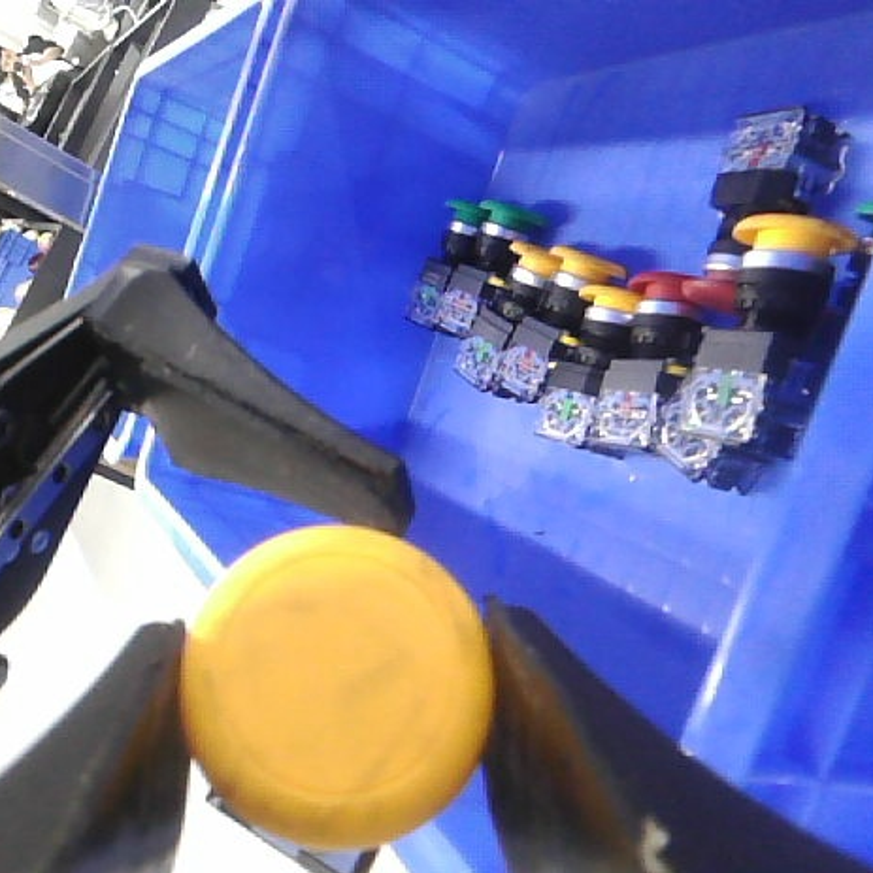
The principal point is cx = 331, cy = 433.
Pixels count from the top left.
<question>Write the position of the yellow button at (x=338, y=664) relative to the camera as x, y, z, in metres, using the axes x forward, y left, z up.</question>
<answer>(0.102, -0.001, -0.026)</answer>
